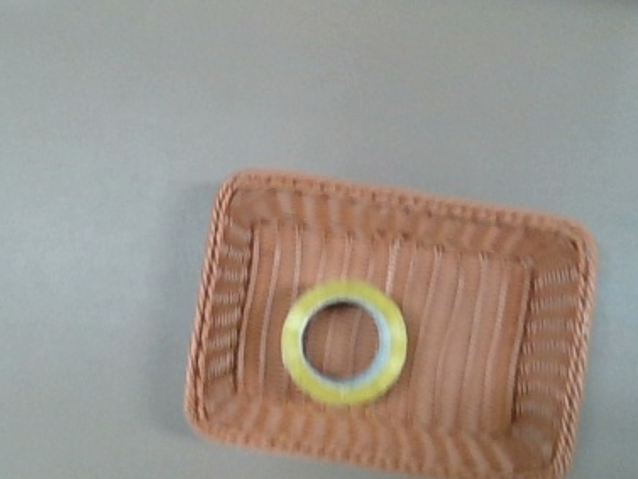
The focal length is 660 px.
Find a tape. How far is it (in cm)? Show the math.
Pixel: (357, 390)
Opposite edges: (281, 342), (407, 342)
Apparent span = 407 - 281 = 126 px
True span ≈ 11.9 cm
Distance from the camera = focal length × true span / apparent span = 660 × 11.9 / 126 = 62.3 cm
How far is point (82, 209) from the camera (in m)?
0.646
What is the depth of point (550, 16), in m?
0.646
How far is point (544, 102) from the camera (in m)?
0.642
